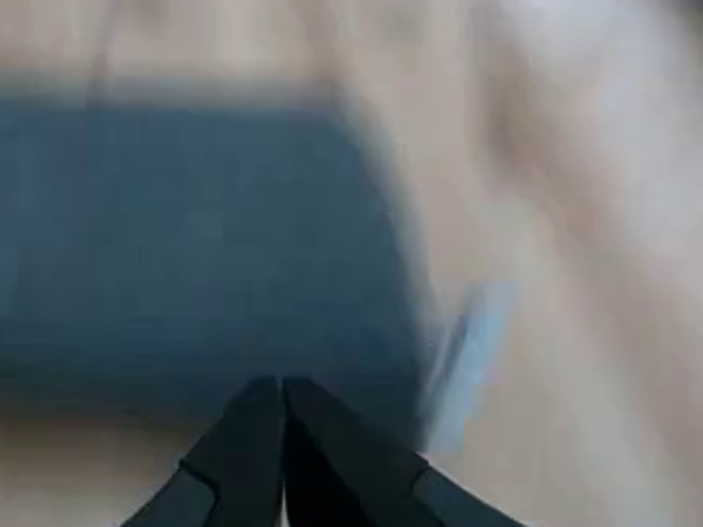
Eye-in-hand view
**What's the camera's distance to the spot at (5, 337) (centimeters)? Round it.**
15 cm

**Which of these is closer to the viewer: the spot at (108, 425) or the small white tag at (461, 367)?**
The spot at (108, 425)

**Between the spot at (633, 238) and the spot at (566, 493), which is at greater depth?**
The spot at (633, 238)

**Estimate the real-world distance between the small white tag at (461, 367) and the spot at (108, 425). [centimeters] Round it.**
9 cm

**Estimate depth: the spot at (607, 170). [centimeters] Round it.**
26 cm

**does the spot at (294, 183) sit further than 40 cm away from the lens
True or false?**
False

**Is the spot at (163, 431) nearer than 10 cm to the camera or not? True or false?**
False

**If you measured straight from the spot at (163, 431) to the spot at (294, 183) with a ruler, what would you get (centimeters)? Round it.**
8 cm

